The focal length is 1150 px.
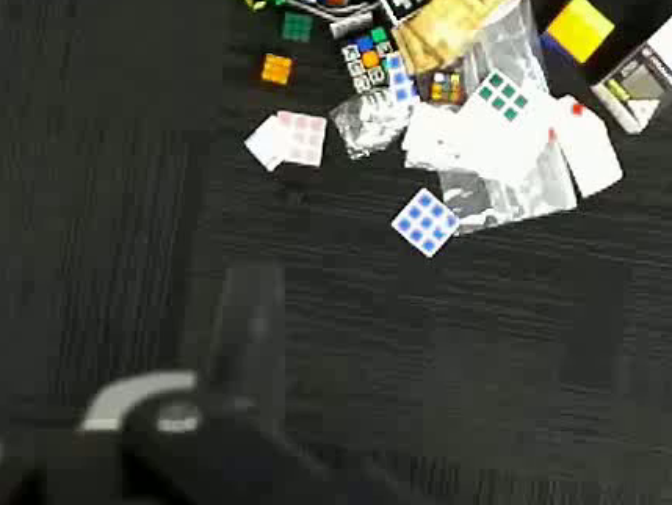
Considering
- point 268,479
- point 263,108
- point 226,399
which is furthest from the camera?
point 263,108

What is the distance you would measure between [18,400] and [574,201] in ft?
2.433

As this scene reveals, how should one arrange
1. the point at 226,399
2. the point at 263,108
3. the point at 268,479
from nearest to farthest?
the point at 268,479 < the point at 226,399 < the point at 263,108

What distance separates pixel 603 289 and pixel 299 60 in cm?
47.7

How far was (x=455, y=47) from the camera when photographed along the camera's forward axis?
1328 millimetres

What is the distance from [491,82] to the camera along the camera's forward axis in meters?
1.404

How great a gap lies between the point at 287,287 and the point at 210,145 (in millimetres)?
203

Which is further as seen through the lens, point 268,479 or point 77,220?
point 77,220

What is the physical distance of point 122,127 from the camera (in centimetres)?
143.4

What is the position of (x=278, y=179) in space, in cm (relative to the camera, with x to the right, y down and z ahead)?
(-7.2, -9.2, 143.7)

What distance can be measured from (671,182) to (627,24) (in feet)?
0.676

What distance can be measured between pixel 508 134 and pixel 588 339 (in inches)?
11.02

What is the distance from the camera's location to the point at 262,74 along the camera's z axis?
1418mm

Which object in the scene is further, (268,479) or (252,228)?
(252,228)

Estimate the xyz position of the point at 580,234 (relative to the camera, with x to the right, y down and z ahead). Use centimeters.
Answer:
(30.8, -2.3, 143.7)

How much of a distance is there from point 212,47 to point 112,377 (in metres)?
0.432

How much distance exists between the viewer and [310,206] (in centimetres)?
144.0

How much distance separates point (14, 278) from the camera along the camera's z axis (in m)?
1.459

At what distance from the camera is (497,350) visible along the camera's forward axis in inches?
57.21

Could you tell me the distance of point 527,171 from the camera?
1.419m

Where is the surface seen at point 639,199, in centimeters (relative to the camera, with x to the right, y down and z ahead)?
(38.3, -6.6, 143.0)

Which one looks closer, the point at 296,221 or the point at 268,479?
the point at 268,479

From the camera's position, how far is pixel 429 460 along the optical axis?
1.468 meters
